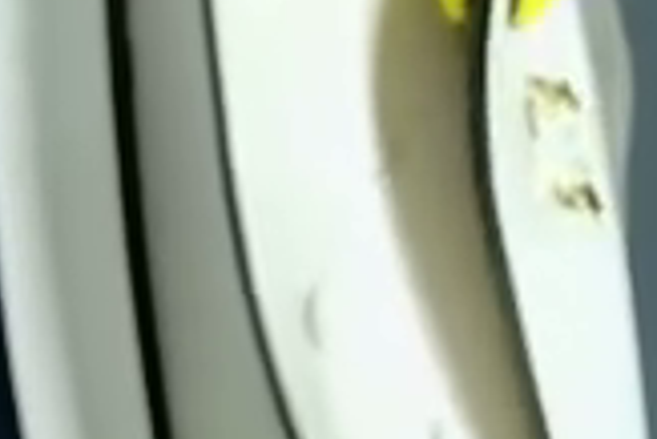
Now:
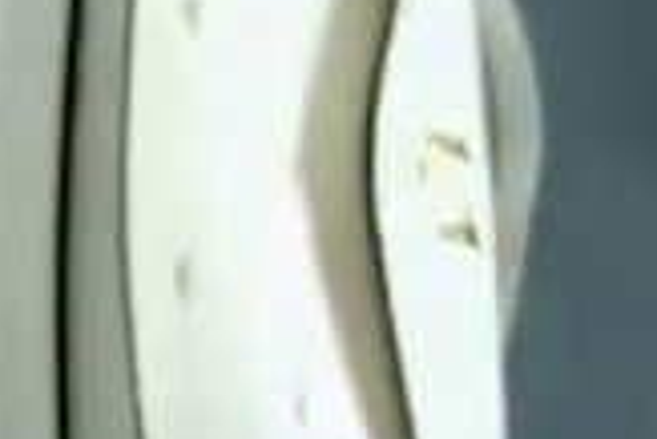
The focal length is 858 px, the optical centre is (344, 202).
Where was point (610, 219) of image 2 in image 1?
out of view
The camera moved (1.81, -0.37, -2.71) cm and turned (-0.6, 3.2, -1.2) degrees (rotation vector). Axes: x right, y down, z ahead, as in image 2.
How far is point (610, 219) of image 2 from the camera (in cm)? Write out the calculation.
Match in image 1: out of view, so can't triangulate
Depth by eye ~ 44.0 cm
